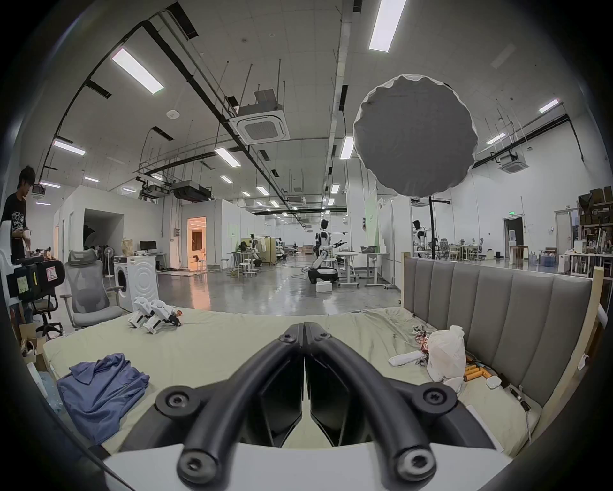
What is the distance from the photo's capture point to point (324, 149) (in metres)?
6.706

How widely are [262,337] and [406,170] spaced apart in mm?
1343

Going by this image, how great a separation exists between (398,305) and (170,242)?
8.001m

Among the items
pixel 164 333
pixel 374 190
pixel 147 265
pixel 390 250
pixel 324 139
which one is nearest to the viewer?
pixel 164 333

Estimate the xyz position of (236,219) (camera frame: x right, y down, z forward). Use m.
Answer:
(-3.062, -1.160, 7.503)

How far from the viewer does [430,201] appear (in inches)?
50.65

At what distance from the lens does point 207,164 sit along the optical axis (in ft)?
22.076

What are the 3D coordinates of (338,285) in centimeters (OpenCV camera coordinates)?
(72.9, 89.3, 403.3)

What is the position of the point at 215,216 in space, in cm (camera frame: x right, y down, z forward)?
(-375.3, -122.0, 678.9)

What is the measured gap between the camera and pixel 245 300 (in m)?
3.124

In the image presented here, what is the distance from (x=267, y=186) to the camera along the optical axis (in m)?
7.867

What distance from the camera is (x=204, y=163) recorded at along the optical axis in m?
6.566

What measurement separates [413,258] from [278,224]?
7003 millimetres

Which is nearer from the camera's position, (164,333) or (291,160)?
(164,333)

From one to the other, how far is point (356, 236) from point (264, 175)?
408.2cm

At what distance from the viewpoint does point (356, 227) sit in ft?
19.319

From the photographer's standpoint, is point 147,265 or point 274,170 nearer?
point 147,265

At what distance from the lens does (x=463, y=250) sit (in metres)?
6.321

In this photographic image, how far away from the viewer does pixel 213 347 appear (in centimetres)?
68.7

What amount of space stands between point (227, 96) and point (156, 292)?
5.222m

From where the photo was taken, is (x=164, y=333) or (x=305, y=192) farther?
(x=305, y=192)

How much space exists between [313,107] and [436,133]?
521.5 cm

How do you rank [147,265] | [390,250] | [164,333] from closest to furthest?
[164,333], [147,265], [390,250]
